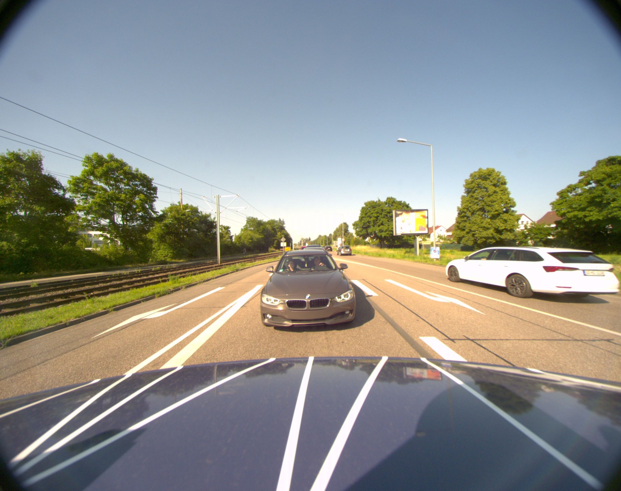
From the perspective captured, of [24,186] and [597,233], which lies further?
[597,233]

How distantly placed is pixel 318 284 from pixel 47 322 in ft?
22.1

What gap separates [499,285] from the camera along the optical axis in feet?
22.0

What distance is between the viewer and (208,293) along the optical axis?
861 centimetres

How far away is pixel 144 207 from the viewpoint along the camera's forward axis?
22629mm

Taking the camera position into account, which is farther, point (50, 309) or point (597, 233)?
point (597, 233)

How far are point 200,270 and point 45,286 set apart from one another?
796 cm

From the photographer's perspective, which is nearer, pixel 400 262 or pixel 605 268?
pixel 605 268

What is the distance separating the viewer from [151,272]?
17.1m

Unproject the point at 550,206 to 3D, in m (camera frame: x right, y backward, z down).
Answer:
(29.47, -26.89, -5.15)

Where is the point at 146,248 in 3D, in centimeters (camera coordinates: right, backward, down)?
(-1968, -2600, 2)

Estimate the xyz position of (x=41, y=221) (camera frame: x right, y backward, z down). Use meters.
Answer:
(-20.48, -16.51, -2.01)

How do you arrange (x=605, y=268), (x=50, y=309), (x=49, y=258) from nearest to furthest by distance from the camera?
(x=605, y=268) < (x=50, y=309) < (x=49, y=258)

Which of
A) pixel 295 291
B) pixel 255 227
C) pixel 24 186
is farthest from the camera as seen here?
pixel 255 227

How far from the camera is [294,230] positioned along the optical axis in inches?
3147

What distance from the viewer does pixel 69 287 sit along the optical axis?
459 inches

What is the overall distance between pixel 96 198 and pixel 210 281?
18.3 metres

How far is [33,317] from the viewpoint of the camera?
232 inches

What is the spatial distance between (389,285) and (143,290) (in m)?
10.7

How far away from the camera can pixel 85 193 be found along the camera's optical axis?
20.6 meters

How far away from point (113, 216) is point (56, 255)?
22.3 feet

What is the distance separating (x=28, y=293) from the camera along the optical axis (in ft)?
33.1

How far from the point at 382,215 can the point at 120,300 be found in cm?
5728
